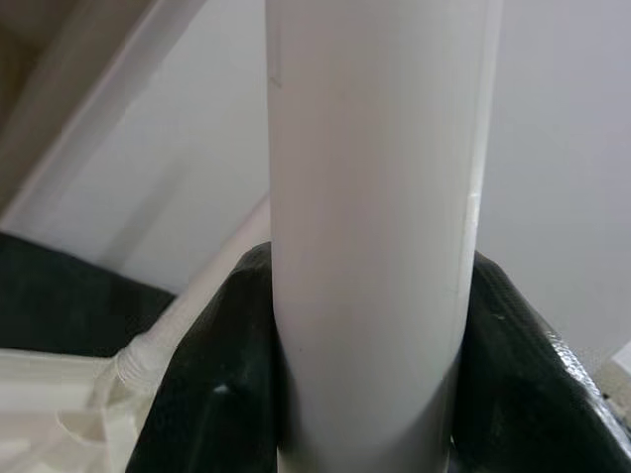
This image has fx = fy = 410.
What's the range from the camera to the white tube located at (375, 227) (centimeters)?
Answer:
Roughly 5.5 cm from the viewpoint.
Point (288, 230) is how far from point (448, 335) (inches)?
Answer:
Around 1.1 in, point to point.
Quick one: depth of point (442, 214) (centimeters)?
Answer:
5.7 cm from the camera.
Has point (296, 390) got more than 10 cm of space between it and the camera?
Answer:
No
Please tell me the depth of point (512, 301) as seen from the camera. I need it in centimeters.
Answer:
Roughly 6.3 cm from the viewpoint.
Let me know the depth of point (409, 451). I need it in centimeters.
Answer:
Around 6.3 cm.
